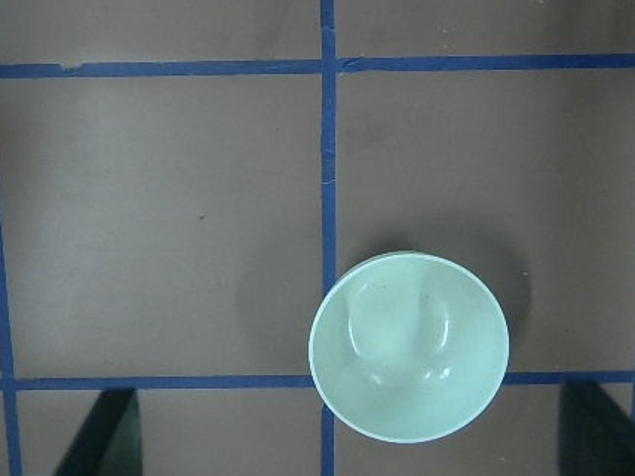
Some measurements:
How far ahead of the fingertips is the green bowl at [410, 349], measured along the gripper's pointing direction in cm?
34.5
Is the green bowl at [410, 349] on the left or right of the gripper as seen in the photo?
right
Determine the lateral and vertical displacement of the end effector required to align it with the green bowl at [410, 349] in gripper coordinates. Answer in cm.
right: 7.4, down: 12.9
